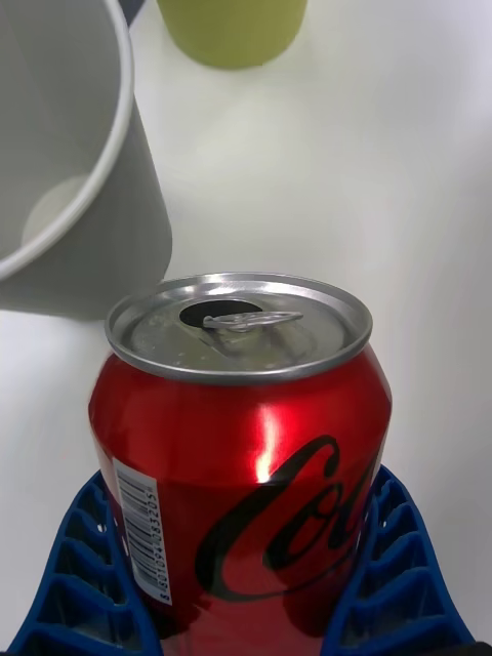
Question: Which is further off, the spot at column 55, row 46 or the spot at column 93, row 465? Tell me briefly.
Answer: The spot at column 93, row 465, it's more distant.

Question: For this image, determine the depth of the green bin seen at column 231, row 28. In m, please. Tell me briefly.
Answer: Somewhere near 0.380 meters.

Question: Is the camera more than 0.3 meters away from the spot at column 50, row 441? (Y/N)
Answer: Y

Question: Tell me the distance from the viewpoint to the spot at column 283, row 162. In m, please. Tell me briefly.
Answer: About 0.421 meters.

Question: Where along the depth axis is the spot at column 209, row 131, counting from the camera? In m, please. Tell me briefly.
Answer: I'd estimate 0.426 meters.

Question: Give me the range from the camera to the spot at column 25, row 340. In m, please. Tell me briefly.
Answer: Maybe 0.391 meters.

